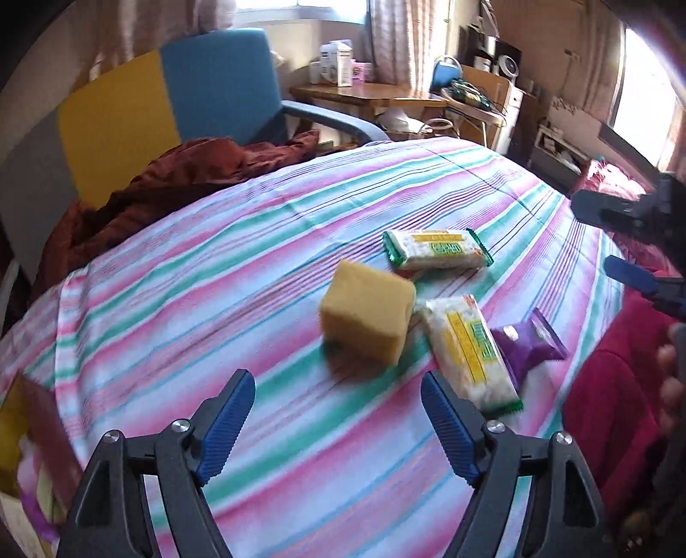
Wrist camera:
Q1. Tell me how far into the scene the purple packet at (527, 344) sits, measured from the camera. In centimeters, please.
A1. approximately 16.5 centimeters

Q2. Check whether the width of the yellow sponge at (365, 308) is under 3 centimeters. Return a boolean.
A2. false

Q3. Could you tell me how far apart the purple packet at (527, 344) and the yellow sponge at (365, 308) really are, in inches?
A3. approximately 5.2 inches

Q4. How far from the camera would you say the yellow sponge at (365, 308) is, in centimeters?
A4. approximately 17.8 centimeters

